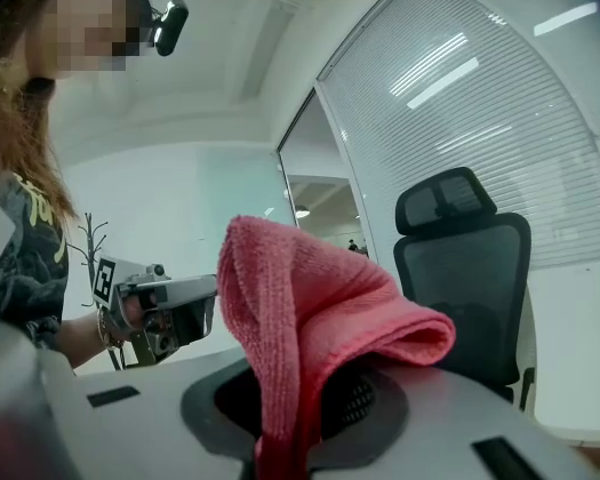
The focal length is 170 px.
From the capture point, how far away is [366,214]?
3.221ft

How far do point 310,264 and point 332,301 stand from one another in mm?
21

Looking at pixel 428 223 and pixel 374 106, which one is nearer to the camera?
pixel 428 223

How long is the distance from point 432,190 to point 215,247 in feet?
5.049

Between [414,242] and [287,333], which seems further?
[414,242]

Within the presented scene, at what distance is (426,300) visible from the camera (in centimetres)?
59.1

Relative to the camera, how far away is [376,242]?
3.076 ft

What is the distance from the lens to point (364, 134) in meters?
0.913

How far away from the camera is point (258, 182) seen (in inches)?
69.55

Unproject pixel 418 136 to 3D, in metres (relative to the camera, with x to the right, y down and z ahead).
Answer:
(0.542, -0.489, 0.650)

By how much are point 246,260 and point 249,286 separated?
0.033ft

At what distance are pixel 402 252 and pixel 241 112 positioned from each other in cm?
244.8

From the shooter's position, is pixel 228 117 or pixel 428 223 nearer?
pixel 428 223

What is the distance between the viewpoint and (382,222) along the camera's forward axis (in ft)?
2.934

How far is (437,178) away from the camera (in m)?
0.480

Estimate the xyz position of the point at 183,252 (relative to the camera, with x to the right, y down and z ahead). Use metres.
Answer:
(-1.003, 0.088, 1.324)

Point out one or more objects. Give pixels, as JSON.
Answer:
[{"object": "cloth", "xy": [311, 312]}]

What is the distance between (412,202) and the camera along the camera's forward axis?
569 millimetres
